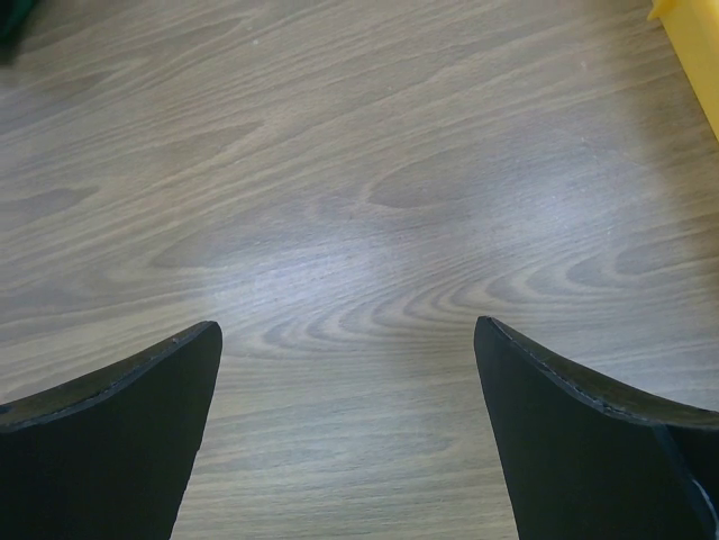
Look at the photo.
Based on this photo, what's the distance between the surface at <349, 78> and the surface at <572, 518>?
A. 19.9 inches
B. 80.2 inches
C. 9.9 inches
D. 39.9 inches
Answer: C
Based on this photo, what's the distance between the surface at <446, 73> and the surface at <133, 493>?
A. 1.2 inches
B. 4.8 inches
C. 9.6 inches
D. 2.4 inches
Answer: C
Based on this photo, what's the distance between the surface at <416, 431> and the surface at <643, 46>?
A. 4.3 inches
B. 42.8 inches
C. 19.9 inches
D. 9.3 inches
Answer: D
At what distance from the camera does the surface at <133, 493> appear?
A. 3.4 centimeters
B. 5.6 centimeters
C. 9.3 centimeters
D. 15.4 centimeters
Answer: C
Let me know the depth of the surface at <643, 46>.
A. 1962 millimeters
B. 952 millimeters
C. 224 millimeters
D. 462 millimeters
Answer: C
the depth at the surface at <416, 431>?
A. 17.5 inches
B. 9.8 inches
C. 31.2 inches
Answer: B
